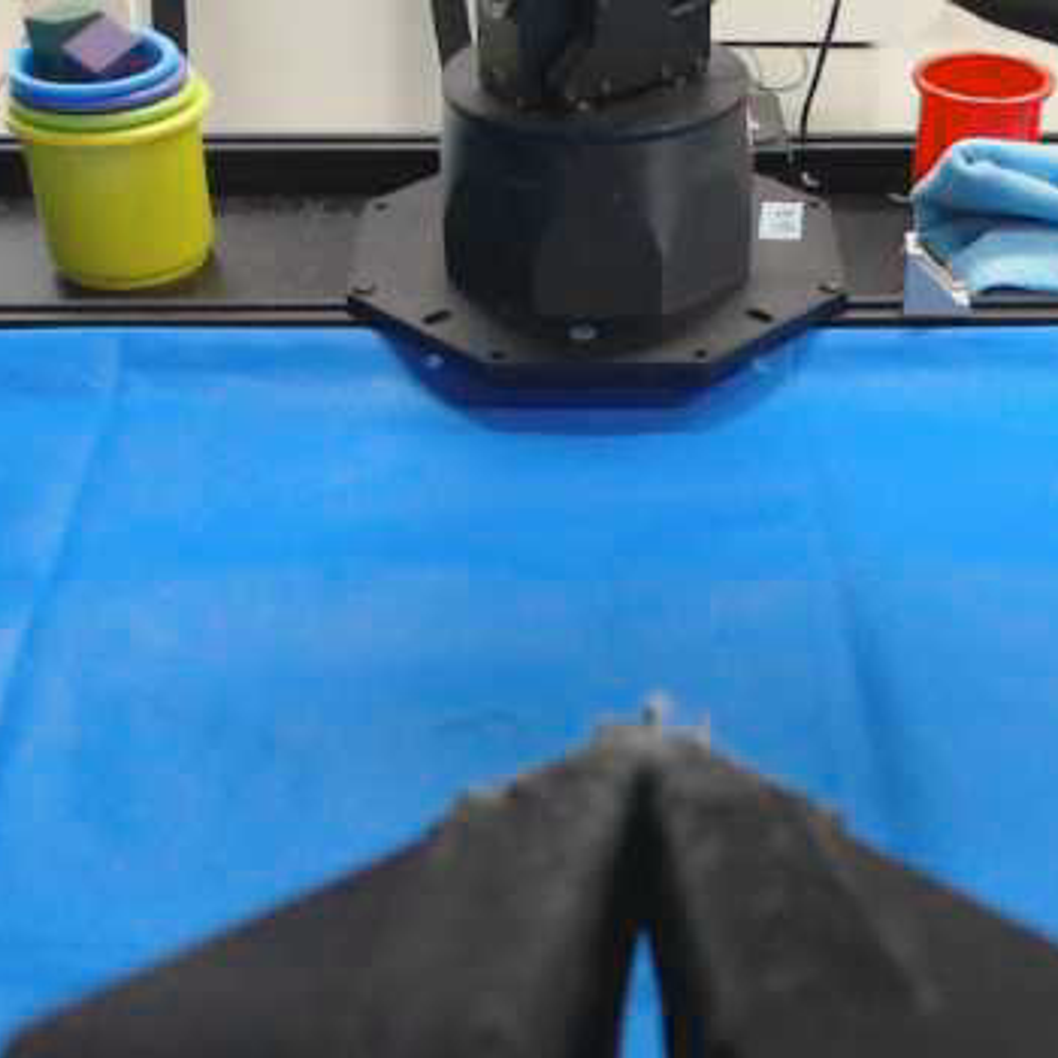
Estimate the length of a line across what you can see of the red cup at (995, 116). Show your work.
Physical size ≈ 5.9 cm
Opposite edges: (920, 116), (1041, 116)
Size in the image = 1041 − 920 = 121 px
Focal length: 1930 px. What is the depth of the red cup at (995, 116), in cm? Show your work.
Depth = focal length × physical size ÷ size in the image = 1930 × 5.9 ÷ 121 = 94.1 cm
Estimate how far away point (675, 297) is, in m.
0.80
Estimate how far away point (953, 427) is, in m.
0.78
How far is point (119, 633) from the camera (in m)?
0.66
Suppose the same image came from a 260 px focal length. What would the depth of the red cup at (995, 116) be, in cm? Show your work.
Depth = focal length × physical size ÷ size in the image = 260 × 5.9 ÷ 121 = 12.7 cm
